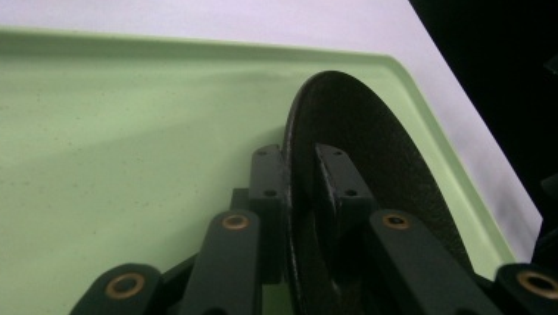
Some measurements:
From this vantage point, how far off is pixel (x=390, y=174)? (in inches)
7.9 inches

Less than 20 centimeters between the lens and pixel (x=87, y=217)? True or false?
True

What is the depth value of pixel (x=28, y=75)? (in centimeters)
10.7 centimeters

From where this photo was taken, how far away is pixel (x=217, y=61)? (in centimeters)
16.9 centimeters

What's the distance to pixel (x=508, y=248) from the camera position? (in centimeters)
31.0 centimeters

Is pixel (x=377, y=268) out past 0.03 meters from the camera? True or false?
True

